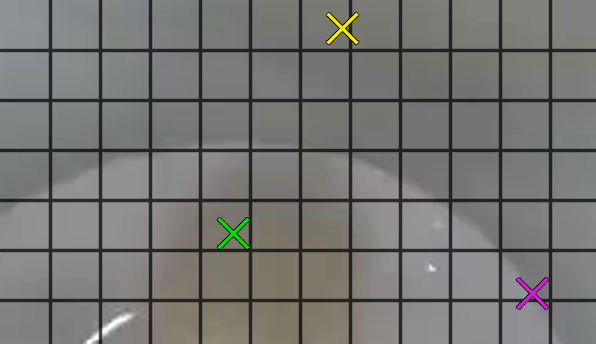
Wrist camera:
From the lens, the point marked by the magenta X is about 31.9 cm away.
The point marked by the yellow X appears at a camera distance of 30.2 cm.
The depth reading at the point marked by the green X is 26.2 cm.
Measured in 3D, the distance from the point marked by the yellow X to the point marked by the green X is 10.1 cm.
